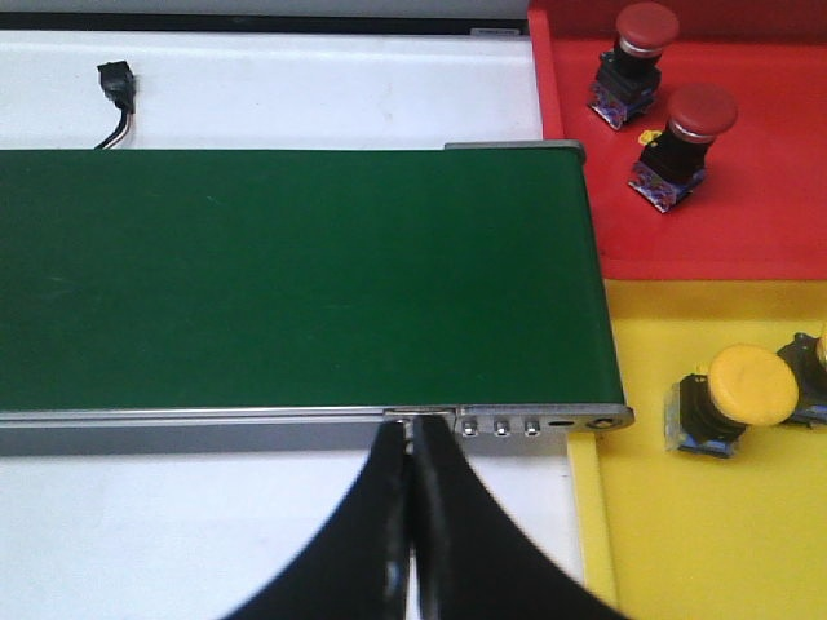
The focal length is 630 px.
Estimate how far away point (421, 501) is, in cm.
8.7
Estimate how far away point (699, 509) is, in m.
0.330
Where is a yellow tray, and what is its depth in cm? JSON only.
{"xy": [711, 536], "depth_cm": 32.3}
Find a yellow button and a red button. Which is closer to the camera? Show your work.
Yellow button: at (753, 388), depth ≈ 28.2 cm
Red button: at (648, 25), depth ≈ 39.0 cm
Compare the depths: 28.2 < 39.0
Closer: yellow button
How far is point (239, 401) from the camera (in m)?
0.285
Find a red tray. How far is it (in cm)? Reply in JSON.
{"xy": [753, 222], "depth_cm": 41.3}
